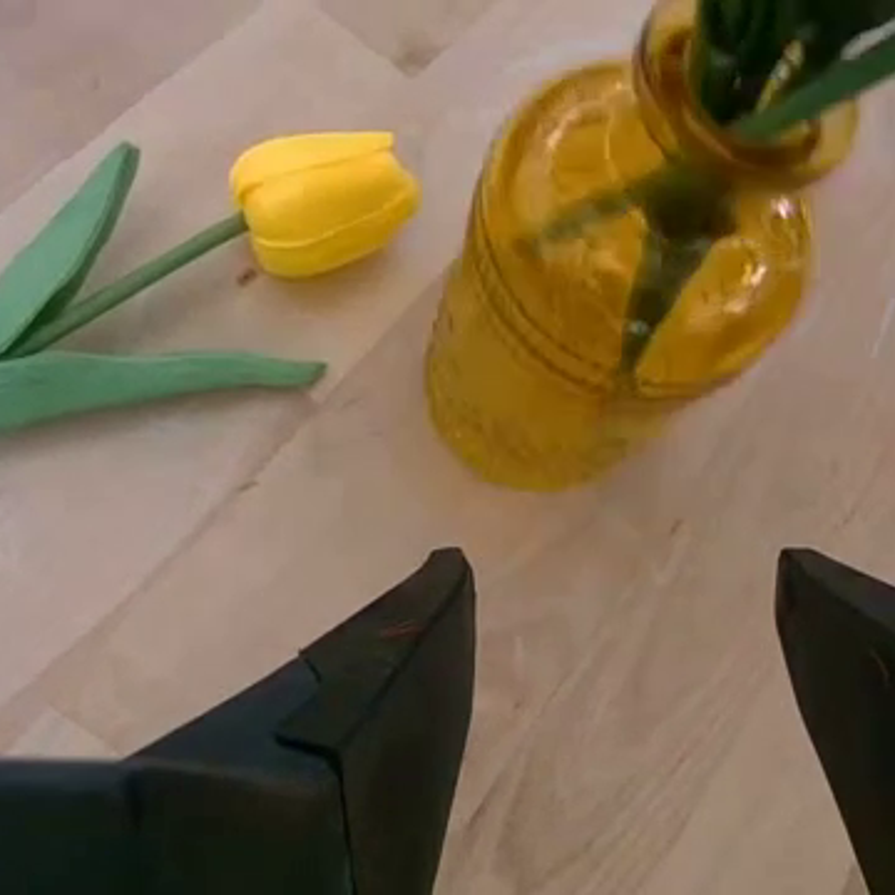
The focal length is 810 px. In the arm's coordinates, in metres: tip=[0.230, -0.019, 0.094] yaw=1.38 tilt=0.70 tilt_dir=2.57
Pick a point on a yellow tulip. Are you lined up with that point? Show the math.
Yellow tulip: at (324, 202)
Going straight down, the gripper lands at: (468, 645)
Error right in the image ≈ -0.044 m
Error up in the image ≈ 0.102 m
Image right, in the arm's axes = (cos(yaw), sin(yaw)) = (cos(1.38), sin(1.38)) = (0.190, 0.982)
Image up, in the arm's axes = (-sin(yaw), cos(yaw)) = (-0.982, 0.190)
Move = error right × image right + error up × image up = -0.044 × (0.190, 0.982) + 0.102 × (-0.982, 0.190) = (-0.109, -0.024) m
Goal = tip + move = (0.230, -0.019) + (-0.109, -0.024) = (0.121, -0.043) m
Length of the move = √((-0.109)² + (-0.024)²) = 0.112 m
Lined up (within 0.02 m)? 0.112 ≥ 0.02, so no
